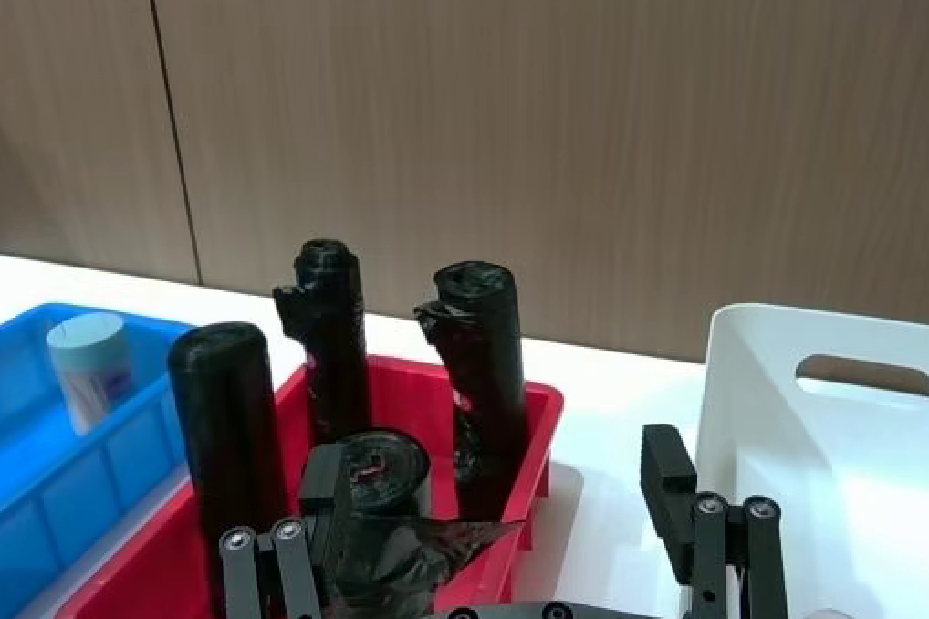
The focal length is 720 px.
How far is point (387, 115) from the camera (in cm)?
62.3
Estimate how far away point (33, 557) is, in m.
0.38
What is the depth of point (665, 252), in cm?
58.9
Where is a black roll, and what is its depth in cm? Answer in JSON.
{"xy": [219, 367], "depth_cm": 32.0}
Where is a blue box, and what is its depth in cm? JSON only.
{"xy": [33, 481], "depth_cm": 37.9}
